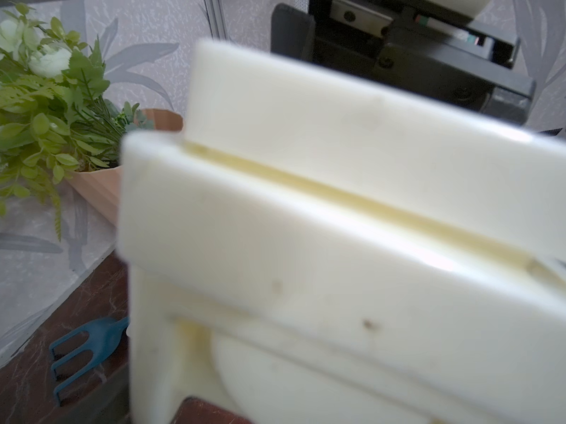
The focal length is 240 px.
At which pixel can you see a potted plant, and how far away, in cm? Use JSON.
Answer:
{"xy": [28, 110], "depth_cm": 25.5}

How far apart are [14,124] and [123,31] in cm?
33.4

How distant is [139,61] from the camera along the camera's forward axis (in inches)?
20.24

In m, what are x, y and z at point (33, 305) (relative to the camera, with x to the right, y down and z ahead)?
(-0.409, 0.144, 0.409)

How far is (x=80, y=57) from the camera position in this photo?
0.27 m

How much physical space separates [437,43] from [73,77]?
35.4cm

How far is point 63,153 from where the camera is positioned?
0.939 feet

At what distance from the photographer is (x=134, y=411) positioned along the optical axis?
2.76 inches

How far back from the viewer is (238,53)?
4.2cm

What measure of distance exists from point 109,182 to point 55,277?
228mm

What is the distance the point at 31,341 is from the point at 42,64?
0.37 meters

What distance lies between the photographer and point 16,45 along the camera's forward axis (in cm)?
25.4

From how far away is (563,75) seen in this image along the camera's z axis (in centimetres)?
53.0

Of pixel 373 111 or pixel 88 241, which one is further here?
pixel 88 241

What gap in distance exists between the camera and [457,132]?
0.04m

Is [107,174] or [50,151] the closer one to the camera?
[50,151]

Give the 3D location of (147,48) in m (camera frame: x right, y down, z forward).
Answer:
(-0.293, -0.332, 0.526)

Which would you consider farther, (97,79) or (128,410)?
(97,79)
